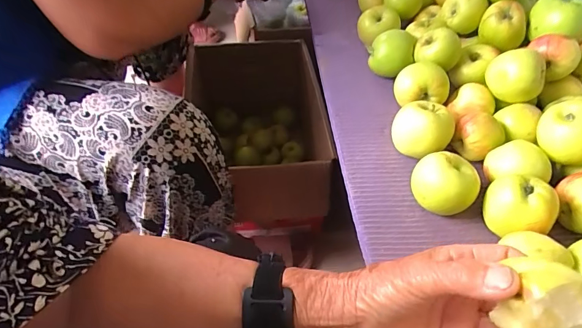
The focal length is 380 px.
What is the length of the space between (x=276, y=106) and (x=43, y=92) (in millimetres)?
679

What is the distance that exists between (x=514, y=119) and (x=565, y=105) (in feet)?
0.200

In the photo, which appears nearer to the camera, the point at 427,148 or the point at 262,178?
the point at 427,148

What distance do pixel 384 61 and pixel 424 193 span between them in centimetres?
23.5

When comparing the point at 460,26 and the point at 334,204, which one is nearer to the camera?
the point at 460,26

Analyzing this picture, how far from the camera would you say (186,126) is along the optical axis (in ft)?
1.481

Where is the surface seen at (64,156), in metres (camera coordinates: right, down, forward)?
(-0.259, -0.008, 0.440)

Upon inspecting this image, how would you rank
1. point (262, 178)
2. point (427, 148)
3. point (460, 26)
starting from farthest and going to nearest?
point (262, 178) → point (460, 26) → point (427, 148)

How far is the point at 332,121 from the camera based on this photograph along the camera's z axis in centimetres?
50.7

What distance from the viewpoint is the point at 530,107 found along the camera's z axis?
45.7 centimetres

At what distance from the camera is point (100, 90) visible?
1.494ft

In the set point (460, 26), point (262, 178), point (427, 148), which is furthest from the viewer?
point (262, 178)

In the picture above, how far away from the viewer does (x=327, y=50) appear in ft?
2.047

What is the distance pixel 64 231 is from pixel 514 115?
19.11 inches

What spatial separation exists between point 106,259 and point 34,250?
45mm

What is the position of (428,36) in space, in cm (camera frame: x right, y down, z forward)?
(18.6, -17.2, 52.3)

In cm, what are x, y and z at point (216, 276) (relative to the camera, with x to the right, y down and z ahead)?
(-5.4, 8.2, 27.7)

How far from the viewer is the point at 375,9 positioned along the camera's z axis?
0.594 m

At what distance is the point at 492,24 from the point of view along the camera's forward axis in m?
0.528

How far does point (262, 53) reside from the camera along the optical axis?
96.8 centimetres

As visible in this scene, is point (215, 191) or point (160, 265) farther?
point (215, 191)

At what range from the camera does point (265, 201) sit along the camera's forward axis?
73.9 cm

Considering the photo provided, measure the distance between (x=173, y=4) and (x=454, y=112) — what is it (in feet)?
1.265
